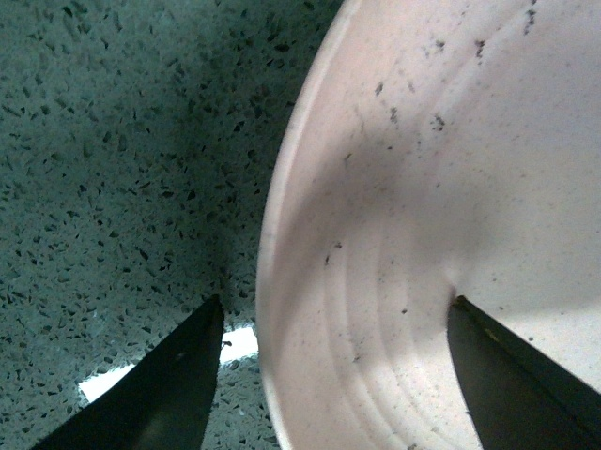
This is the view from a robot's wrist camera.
sideways alignment to the cream plate at pixel (437, 175)	right: 26 mm
the cream plate at pixel (437, 175) vert. offset from the tool axis, wrist cam	up: 34 mm
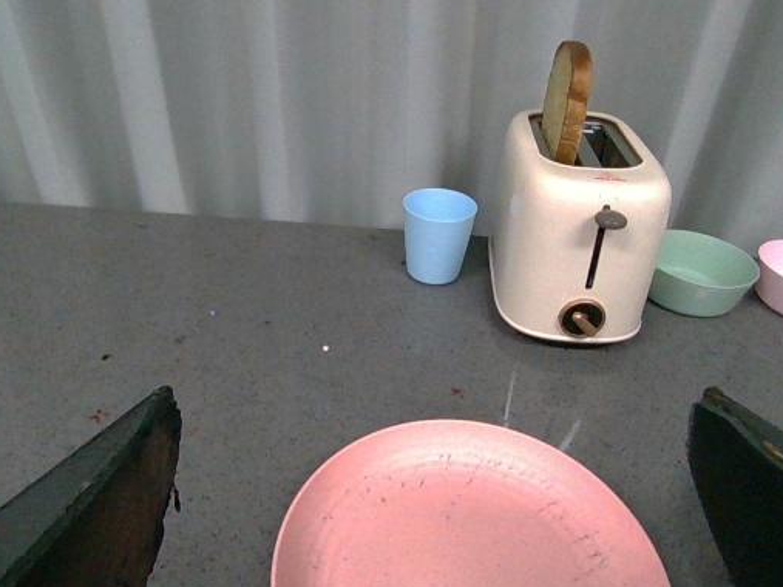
sideways alignment to the pink plate at pixel (436, 530)	right: 31 mm
the pink plate at pixel (436, 530) vert. offset from the tool axis, wrist cam	down: 275 mm
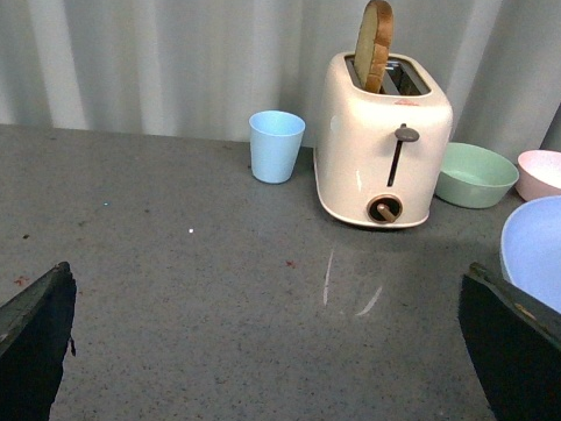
sideways alignment to the light blue plate at pixel (547, 242)	right: 290 mm
